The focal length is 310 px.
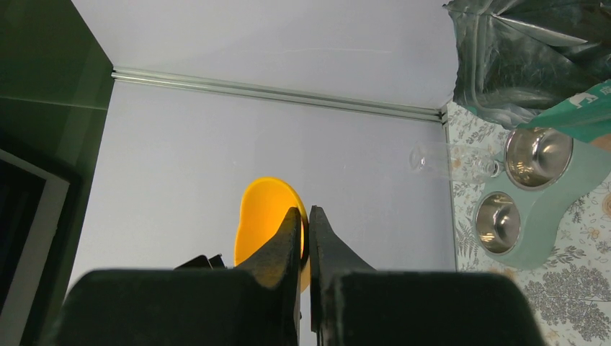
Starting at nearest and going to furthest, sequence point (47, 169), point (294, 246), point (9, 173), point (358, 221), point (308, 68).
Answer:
point (294, 246)
point (308, 68)
point (358, 221)
point (9, 173)
point (47, 169)

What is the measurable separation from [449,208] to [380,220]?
8.32 inches

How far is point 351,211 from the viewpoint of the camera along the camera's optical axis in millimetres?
861

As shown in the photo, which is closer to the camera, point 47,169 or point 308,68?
point 308,68

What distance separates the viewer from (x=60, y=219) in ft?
6.465

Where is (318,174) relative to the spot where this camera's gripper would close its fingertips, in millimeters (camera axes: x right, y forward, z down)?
(30, 727, -25)

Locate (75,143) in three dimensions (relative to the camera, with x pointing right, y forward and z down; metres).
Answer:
(-1.575, 2.082, -0.221)

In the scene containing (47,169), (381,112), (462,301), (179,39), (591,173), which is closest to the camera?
(462,301)

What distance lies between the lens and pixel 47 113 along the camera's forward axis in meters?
2.072

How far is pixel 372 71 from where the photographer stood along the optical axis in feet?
2.607

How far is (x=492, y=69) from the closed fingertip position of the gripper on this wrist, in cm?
17.3

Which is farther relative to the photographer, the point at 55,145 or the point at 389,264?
the point at 55,145

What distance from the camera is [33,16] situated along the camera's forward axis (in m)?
2.072

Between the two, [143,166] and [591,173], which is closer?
[591,173]

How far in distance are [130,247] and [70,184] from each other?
5.632 feet

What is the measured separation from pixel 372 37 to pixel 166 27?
461mm

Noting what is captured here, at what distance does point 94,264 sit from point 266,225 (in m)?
0.752

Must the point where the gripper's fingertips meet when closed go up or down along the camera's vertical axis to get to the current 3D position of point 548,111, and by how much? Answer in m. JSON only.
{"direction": "up", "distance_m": 0.046}

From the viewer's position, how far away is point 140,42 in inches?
29.27

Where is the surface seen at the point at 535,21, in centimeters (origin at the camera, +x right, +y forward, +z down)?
(15.6, 21.2, -10.7)

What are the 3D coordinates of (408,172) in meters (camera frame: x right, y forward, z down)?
(0.297, 0.922, -0.012)

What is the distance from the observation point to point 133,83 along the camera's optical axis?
33.93 inches

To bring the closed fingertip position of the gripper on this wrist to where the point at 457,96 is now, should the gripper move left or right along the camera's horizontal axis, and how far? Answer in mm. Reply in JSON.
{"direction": "right", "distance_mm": 100}

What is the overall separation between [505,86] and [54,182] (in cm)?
253.3

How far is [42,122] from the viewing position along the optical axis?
205.3cm

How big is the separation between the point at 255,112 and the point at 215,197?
0.269 metres

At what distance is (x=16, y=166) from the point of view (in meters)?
1.854
